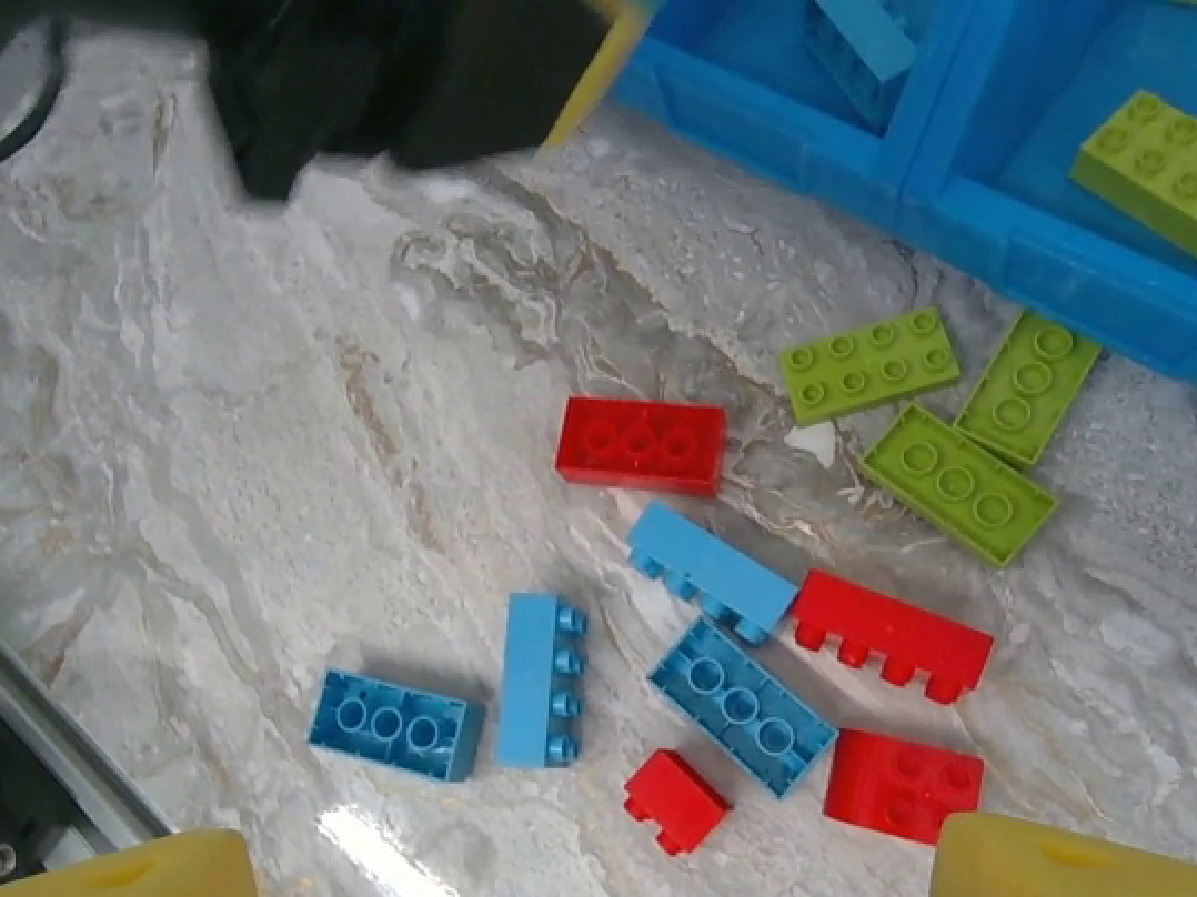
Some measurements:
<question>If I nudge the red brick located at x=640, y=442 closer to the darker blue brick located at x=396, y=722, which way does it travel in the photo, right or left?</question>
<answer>left</answer>
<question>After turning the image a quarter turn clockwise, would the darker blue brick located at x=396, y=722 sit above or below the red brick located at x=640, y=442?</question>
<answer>above</answer>
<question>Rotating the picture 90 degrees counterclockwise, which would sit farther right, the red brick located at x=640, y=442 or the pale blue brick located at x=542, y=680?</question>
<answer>the pale blue brick</answer>
